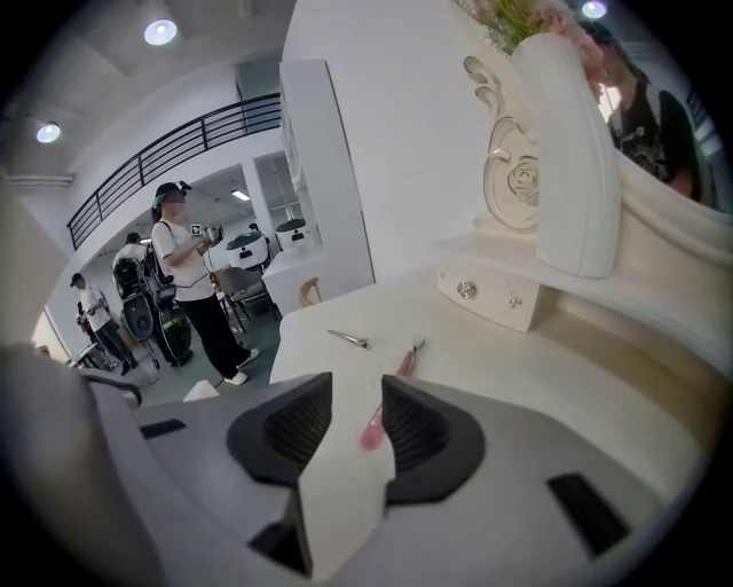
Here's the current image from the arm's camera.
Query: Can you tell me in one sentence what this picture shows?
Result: A gripper with black jaws is held over a pale dressing table with a vase of flowers and a couple of small tools on it, while people in caps stand in the large room behind.
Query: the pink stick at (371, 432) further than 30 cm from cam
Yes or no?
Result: no
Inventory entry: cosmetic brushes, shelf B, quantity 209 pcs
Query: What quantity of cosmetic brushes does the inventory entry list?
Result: 209 pcs
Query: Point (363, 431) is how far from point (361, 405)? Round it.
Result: approx. 3 cm
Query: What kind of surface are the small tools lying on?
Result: A white dressing table top
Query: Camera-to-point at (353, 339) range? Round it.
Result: approx. 24 cm
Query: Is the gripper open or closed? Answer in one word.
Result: Open
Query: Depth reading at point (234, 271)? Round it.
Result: approx. 173 cm
